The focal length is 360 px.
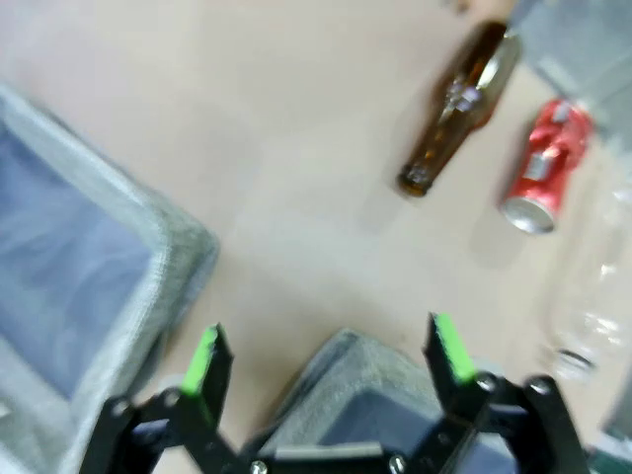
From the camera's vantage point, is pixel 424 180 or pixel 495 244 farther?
pixel 495 244

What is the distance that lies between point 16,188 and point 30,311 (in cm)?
11.1

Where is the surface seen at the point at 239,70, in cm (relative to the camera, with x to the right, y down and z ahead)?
(-6.5, -14.7, 27.6)

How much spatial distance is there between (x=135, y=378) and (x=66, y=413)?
8.5cm

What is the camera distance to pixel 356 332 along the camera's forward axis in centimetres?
26.9

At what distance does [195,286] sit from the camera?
0.253 m

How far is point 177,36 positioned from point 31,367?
0.325m

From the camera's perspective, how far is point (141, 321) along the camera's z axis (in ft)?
0.519

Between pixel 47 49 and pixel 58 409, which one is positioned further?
pixel 47 49

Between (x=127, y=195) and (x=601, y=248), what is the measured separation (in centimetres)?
42.9

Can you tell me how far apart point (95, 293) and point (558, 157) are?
0.402 metres

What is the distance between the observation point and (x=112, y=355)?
236 millimetres

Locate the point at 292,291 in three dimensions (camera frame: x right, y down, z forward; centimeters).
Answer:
(-1.8, 3.6, 26.7)

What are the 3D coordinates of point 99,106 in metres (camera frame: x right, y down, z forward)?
(-0.192, -0.122, 0.261)

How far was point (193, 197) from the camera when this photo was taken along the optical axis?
0.264m

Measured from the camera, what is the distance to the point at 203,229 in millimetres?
256

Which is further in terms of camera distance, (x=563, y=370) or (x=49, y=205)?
(x=563, y=370)

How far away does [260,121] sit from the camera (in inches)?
10.80

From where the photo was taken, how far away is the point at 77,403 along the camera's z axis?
23.2 cm

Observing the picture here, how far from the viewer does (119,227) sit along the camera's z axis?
0.821 feet

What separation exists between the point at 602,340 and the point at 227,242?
1.303 ft
